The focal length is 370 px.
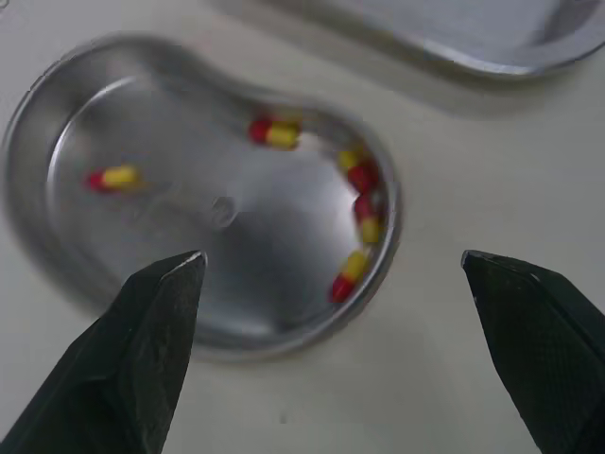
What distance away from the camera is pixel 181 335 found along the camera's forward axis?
0.080 metres

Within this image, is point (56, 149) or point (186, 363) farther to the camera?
point (56, 149)

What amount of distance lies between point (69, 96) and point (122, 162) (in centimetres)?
4.1

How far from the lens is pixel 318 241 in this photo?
15.9cm

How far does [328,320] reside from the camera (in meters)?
0.138

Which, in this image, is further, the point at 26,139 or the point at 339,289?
the point at 26,139

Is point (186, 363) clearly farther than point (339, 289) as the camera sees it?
No

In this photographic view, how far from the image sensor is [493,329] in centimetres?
8.8

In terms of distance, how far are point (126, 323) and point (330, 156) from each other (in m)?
0.121

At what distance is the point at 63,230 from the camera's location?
17.2cm

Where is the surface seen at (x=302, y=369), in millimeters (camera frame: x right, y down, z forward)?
(-1, 54, 143)

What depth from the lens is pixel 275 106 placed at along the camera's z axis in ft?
0.549

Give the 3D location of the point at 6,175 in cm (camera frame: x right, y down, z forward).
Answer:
(-13.3, -2.4, 16.4)

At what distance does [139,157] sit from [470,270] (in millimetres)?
161

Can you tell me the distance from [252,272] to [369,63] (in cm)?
11.3

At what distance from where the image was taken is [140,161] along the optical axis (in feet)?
0.608

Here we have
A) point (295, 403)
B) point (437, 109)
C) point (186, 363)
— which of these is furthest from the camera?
point (437, 109)

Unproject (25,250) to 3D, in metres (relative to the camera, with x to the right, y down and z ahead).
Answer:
(-0.116, 0.009, 0.153)

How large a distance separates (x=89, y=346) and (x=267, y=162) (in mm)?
125

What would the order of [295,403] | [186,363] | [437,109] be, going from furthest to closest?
[437,109]
[295,403]
[186,363]

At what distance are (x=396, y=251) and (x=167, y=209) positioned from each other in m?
0.107

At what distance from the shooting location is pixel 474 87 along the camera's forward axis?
167 millimetres

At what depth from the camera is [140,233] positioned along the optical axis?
17.5cm
